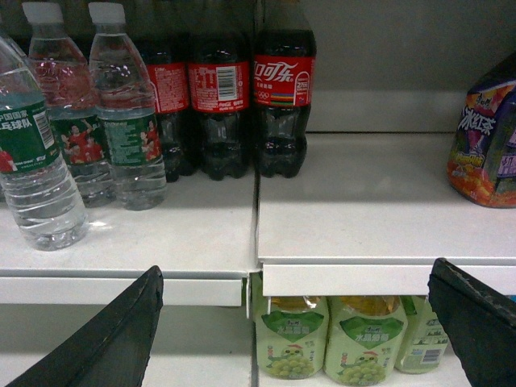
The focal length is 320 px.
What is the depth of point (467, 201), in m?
0.407
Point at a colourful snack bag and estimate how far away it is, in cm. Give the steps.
Location: (484, 145)
Opposite edges: (481, 79), (481, 205)
Span in pixels = 205 - 79 = 126 px
Real span: about 15.0 cm
Distance from the camera = focal length * real span / span in pixels = 320 * 15.0 / 126 = 38.1 cm
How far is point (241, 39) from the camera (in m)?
0.389
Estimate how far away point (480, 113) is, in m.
0.370
